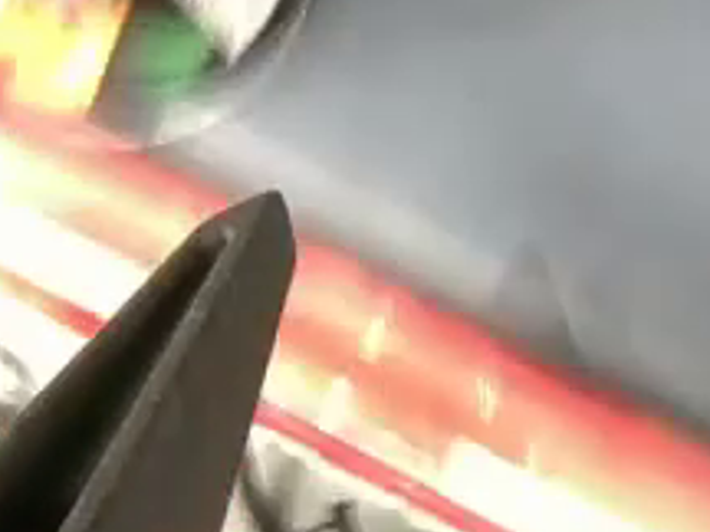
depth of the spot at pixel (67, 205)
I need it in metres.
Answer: ~0.233 m
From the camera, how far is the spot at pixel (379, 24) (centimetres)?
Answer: ~22.5 cm
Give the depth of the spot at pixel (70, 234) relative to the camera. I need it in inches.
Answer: ~9.1 in
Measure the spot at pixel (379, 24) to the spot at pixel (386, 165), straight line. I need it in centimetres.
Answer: ~3.2 cm
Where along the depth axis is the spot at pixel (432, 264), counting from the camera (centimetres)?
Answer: ~20.6 cm
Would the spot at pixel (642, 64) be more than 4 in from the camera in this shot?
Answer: Yes
